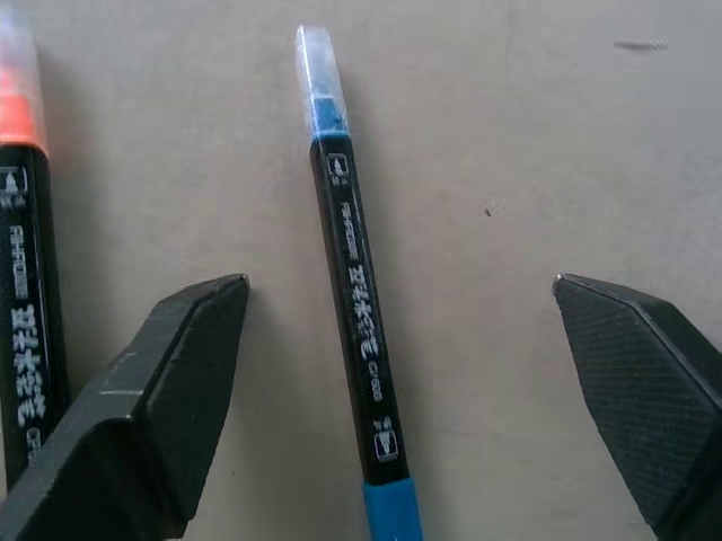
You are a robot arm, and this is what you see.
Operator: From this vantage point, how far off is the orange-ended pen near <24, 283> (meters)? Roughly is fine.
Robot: 0.09 meters
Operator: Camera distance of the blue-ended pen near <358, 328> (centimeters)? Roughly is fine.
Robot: 10 centimeters
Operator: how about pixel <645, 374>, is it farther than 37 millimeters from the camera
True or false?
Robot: true
